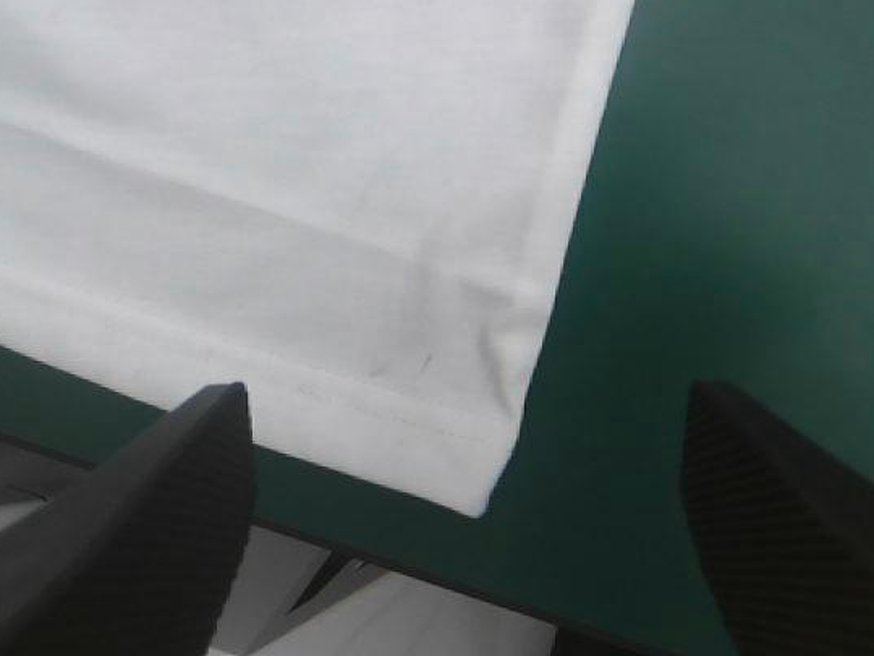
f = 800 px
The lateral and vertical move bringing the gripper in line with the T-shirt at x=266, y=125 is 4.5cm left and 3.0cm up.
